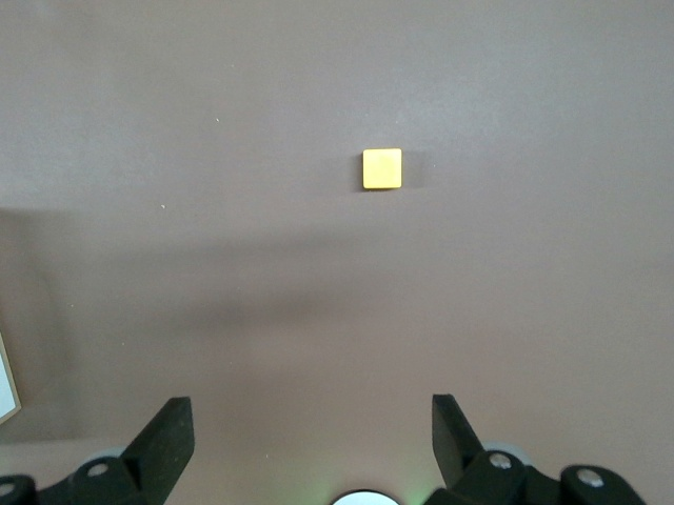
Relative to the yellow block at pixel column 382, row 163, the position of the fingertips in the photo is lower.
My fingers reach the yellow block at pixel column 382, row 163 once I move 0.074 m to the right, 0.137 m up and 0.415 m forward.
